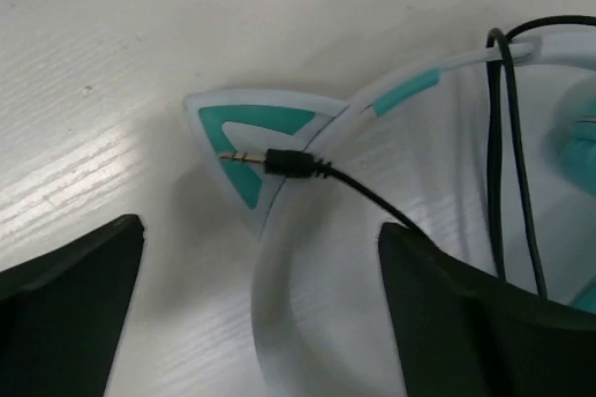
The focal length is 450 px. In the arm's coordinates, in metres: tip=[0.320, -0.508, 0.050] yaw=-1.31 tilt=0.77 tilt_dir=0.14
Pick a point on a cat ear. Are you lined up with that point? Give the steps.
Cat ear: pixel (251, 121)
Going straight down, the gripper lands at: (253, 213)
Offset right in the picture ~ -0.001 m
Offset up in the picture ~ 0.035 m
Picture right, in the arm's axes = (cos(yaw), sin(yaw)) = (cos(-1.31), sin(-1.31)) = (0.258, -0.966)
Picture up, in the arm's axes = (-sin(yaw), cos(yaw)) = (0.966, 0.258)
Move = offset right * picture right + offset up * picture up = -0.001 * (0.258, -0.966) + 0.035 * (0.966, 0.258) = (0.034, 0.010) m
Goal = tip + move = (0.320, -0.508) + (0.034, 0.010) = (0.354, -0.498) m
Length of the move = sqrt(0.034**2 + 0.010**2) = 0.035 m
Lined up (within 0.02 m)? 0.035 >= 0.02, so no
